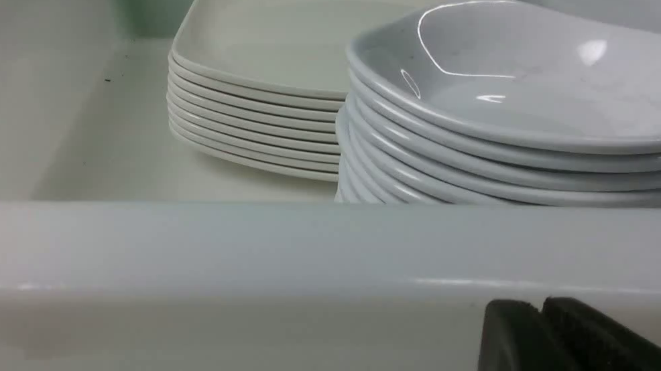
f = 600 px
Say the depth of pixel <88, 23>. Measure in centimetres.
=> About 48.6 centimetres from the camera.
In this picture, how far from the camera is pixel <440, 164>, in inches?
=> Around 7.2 inches.
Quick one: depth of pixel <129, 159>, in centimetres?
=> Looks like 42.2 centimetres.
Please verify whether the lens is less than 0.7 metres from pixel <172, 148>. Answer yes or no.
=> Yes.
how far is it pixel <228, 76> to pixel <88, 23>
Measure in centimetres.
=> Straight line: 20.8 centimetres.
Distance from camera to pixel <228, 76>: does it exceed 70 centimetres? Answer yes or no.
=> No.
